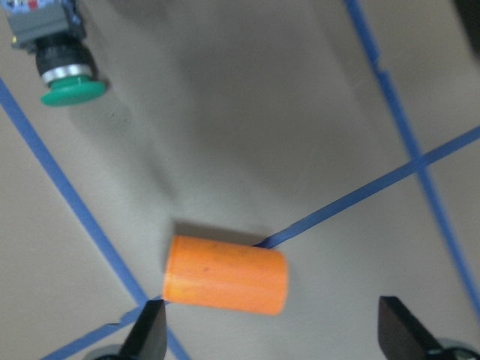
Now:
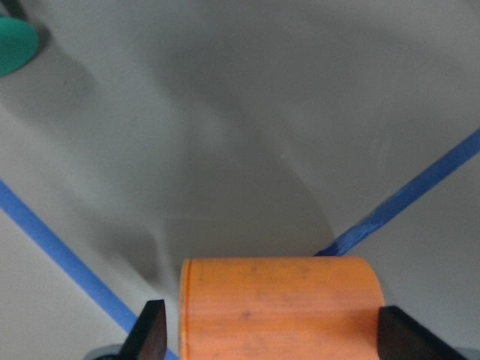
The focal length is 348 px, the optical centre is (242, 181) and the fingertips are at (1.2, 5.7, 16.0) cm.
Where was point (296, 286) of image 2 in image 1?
[237, 259]
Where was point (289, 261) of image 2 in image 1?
[236, 245]
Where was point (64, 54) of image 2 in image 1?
[116, 97]
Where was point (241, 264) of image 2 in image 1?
[207, 242]
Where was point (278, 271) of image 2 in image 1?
[228, 249]
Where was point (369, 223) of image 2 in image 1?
[291, 231]
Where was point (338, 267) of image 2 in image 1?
[264, 253]
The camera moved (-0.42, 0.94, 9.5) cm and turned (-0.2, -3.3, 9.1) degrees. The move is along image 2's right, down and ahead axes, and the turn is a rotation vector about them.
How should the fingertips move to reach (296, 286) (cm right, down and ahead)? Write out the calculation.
Match in image 1: (237, 259)
Lens distortion: small
Corrected for the turn = (237, 259) rotated by (0.2, 3.3, -9.1) degrees = (269, 256)
Disparity in y = 256 - 286 = -30 px
Pixels from centre = 256 - 181 = 75 px
Depth = (focal length × move down - pixels from centre × move ahead) / disparity = (348 × 0.94 - 75 × 9.5) / (-30) = (327.12 - 712.5) / (-30) = -385.38 / (-30) = 12.8 cm
Right of the camera = (x - centre x) × depth / focal length = (296 - 242) × 12.8 / 348 = 2.0 cm
Down from the camera = (y - centre y) × depth / focal length = (286 - 181) × 12.8 / 348 = 3.9 cm
From the fingertips = (right, down, depth) - fingertips = (2.0, 3.9, 12.8) - (1.2, 5.7, 16.0) = (0.8, -1.8, -3.2) cm
Between the fingers? no
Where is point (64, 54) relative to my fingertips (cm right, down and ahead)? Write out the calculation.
Match in image 1: (116, 97)
Lens distortion: small
Corrected for the turn = (116, 97) rotated by (0.2, 3.3, -9.1) degrees = (127, 116)
Disparity in x = 127 - 64 = 63 px
Pixels from centre = 127 - 242 = -115 px
Depth = (focal length × move right - pixels from centre × move ahead) / disparity = (348 × (-0.42) - (-115) × 9.5) / 63 = (-146.16 - (-1092.5)) / 63 = 946.34 / 63 = 15.0 cm
Right of the camera = (x - centre x) × depth / focal length = (64 - 242) × 15.0 / 348 = -7.7 cm
Down from the camera = (y - centre y) × depth / focal length = (54 - 181) × 15.0 / 348 = -5.5 cm
From the fingertips = (right, down, depth) - fingertips = (-7.7, -5.5, 15.0) - (1.2, 5.7, 16.0) = (-8.9, -11.2, -1.0) cm
Between the fingers? no
